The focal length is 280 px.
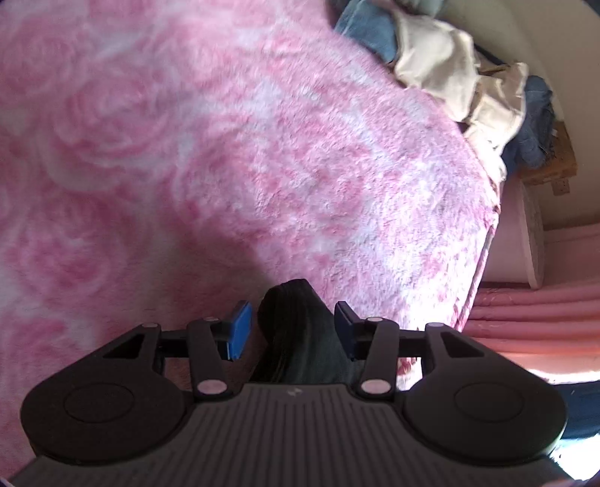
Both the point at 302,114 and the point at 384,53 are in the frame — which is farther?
the point at 384,53

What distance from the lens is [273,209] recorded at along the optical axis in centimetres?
23.0

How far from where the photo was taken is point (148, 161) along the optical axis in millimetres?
185

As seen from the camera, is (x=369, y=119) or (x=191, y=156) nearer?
(x=191, y=156)

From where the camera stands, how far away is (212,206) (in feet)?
0.679

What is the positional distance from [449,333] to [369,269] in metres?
0.189

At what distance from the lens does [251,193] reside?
223mm

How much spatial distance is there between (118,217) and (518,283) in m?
1.091

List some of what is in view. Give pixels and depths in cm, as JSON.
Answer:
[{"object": "dark garment", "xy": [300, 333], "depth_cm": 16.7}, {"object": "pink blanket", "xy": [262, 149], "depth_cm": 23.4}]

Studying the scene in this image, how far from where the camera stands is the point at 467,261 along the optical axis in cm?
38.5

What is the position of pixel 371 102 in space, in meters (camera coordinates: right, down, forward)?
(0.100, -0.177, 0.324)

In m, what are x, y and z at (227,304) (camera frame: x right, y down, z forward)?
(-0.050, 0.048, 0.201)

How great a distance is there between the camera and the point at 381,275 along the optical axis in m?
0.279

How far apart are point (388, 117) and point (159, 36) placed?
293 mm

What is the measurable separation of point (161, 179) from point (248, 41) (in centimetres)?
18.2

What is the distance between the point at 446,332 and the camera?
0.272 ft

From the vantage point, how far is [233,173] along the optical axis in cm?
21.9

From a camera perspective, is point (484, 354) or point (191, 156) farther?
point (191, 156)
